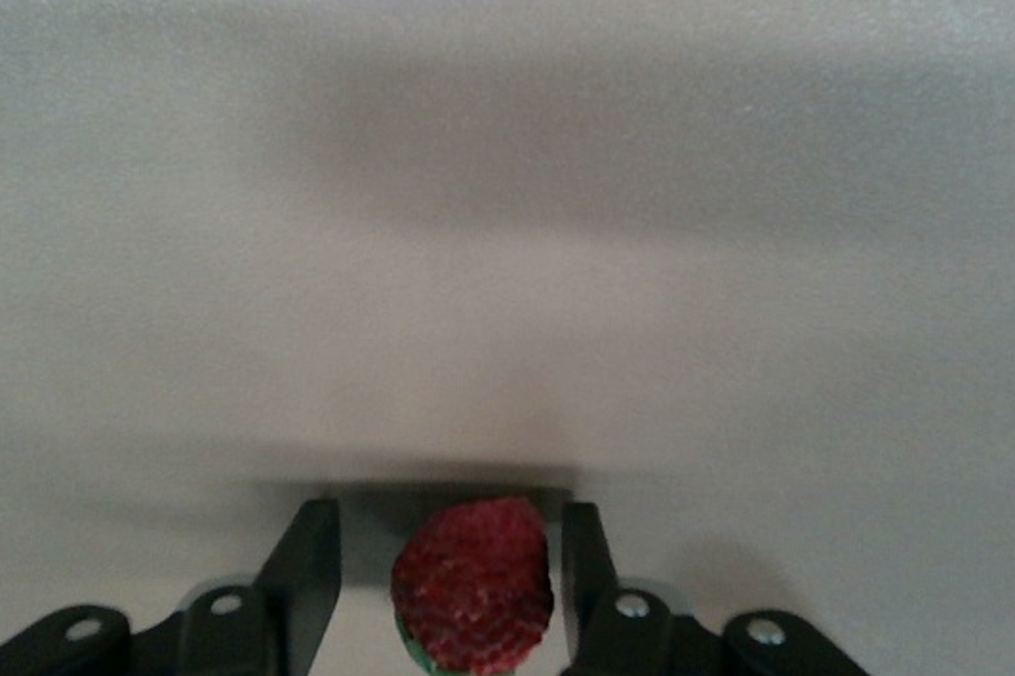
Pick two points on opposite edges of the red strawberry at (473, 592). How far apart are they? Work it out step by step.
True size ≈ 2.9 cm
Opposite edges: (395, 604), (548, 582)
Size in the image = √((548 - 395)² + (604 - 582)²) = 155 px
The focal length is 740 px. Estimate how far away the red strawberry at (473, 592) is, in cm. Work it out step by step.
Distance from the camera = focal length × true size / size in the image = 740 × 2.9 / 155 = 13.8 cm
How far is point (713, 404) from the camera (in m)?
0.15
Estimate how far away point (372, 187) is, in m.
0.13
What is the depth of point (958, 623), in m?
0.17
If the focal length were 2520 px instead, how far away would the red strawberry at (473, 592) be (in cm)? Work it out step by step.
Distance from the camera = focal length × true size / size in the image = 2520 × 2.9 / 155 = 47.1 cm
